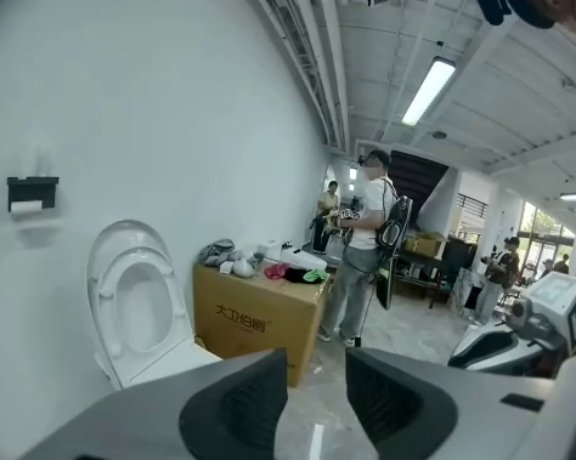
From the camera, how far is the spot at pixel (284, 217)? 262.1 centimeters or so.
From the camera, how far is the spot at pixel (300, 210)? 329.6 centimeters or so.
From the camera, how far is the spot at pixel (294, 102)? 205.5 centimeters or so.
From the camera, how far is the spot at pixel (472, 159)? 257.8 centimeters or so.
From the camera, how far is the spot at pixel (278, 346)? 97.5 centimeters or so.
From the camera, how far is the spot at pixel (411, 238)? 316.5 centimeters or so.
